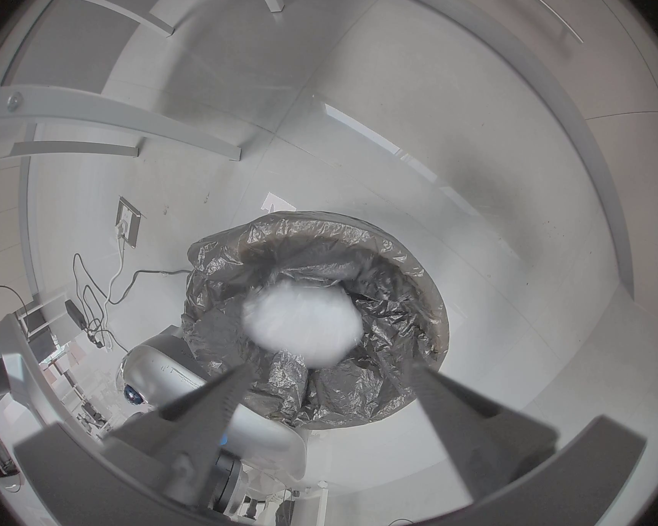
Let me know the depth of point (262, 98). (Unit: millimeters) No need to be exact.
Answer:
303
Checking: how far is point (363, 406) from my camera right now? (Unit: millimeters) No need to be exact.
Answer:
180
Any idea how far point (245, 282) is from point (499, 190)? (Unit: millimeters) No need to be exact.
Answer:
474
